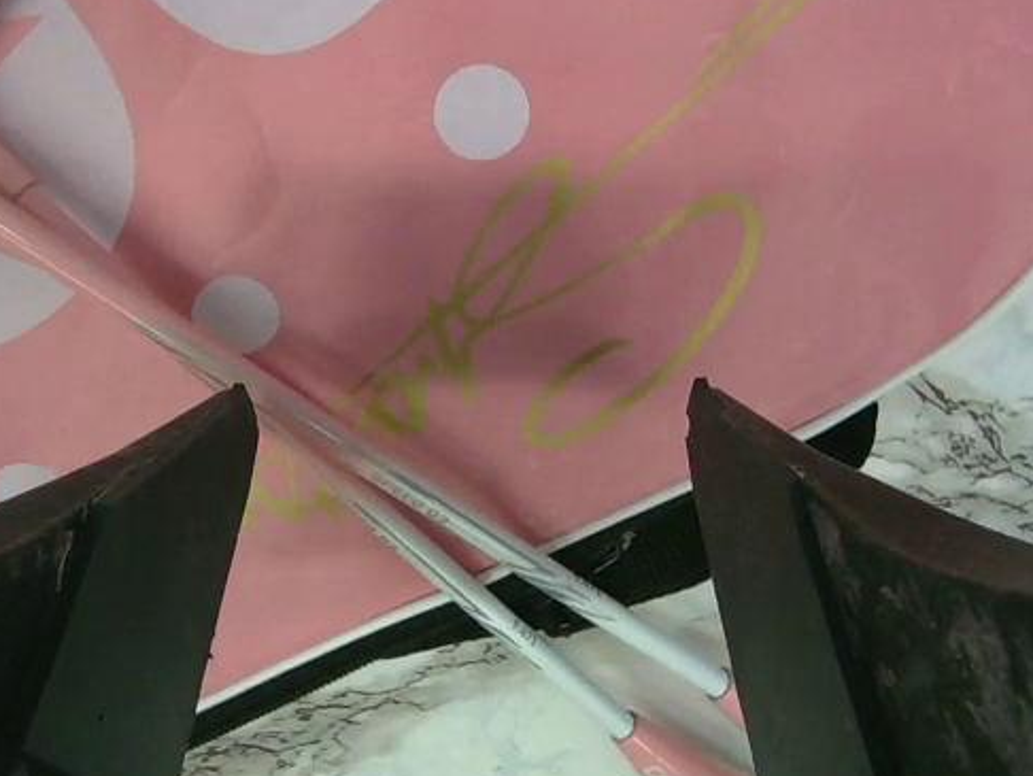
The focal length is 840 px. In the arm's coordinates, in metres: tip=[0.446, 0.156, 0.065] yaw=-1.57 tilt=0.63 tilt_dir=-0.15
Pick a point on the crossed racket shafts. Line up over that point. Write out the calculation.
Crossed racket shafts: pixel (413, 487)
Going straight down, the gripper lands at: (458, 352)
Gap right in the picture: about -0.011 m
Gap up in the picture: about -0.024 m
Picture right, in the arm's axes = (cos(yaw), sin(yaw)) = (cos(-1.57), sin(-1.57)) = (0.001, -1.000)
Picture up, in the arm's axes = (-sin(yaw), cos(yaw)) = (1.000, 0.001)
Move = gap right * picture right + gap up * picture up = -0.011 * (0.001, -1.000) + (-0.024) * (1.000, 0.001) = (-0.024, 0.011) m
Target = tip + move = (0.446, 0.156) + (-0.024, 0.011) = (0.422, 0.167) m
Length of the move = sqrt((-0.024)^2 + 0.011^2) = 0.026 m
Lined up before moving (within 0.02 m)? 0.026 >= 0.02, so no
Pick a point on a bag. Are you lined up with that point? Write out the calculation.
Bag: pixel (668, 62)
Going straight down, the gripper lands at: (458, 352)
Gap right in the picture: about 0.043 m
Gap up in the picture: about 0.060 m
Picture right, in the arm's axes = (cos(yaw), sin(yaw)) = (cos(-1.57), sin(-1.57)) = (0.001, -1.000)
Picture up, in the arm's axes = (-sin(yaw), cos(yaw)) = (1.000, 0.001)
Move = gap right * picture right + gap up * picture up = 0.043 * (0.001, -1.000) + 0.060 * (1.000, 0.001) = (0.060, -0.043) m
Target = tip + move = (0.446, 0.156) + (0.060, -0.043) = (0.506, 0.113) m
Length of the move = sqrt(0.060^2 + (-0.043)^2) = 0.074 m
Lined up (within 0.02 m)? 0.074 >= 0.02, so no
